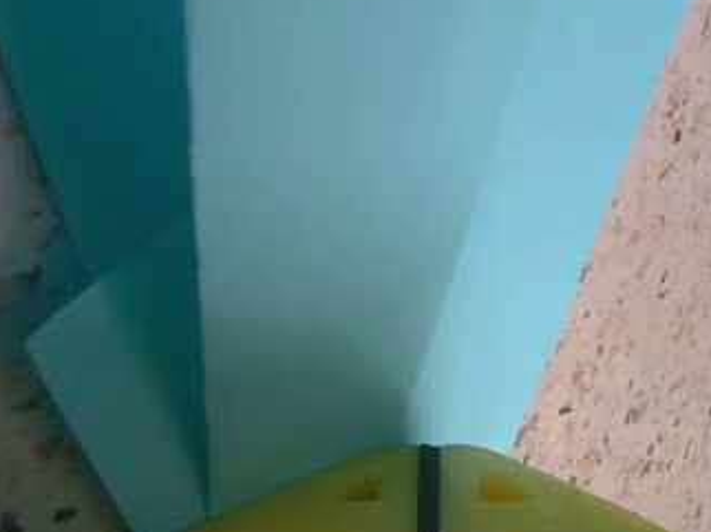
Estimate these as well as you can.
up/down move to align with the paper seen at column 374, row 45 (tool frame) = 0.049 m up.
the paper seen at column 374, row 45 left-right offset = 0.005 m to the left.
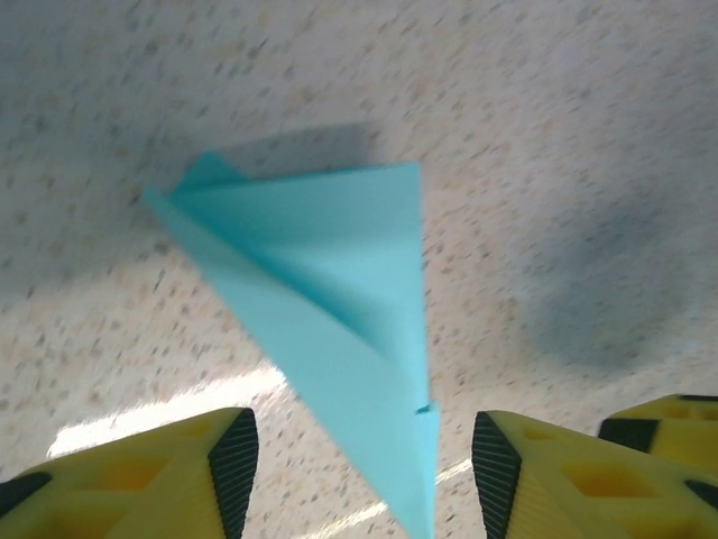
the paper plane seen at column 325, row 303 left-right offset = 0.014 m to the left.
